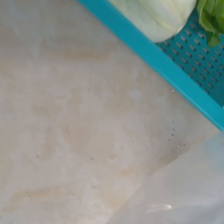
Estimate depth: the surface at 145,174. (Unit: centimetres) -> roughly 26.2 centimetres
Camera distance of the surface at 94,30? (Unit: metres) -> roughly 0.241 metres
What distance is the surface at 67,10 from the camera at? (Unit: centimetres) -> roughly 23.3 centimetres
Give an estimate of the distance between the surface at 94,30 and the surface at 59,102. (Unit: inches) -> roughly 3.2 inches
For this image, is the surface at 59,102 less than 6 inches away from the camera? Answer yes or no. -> no
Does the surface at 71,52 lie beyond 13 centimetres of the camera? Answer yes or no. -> yes
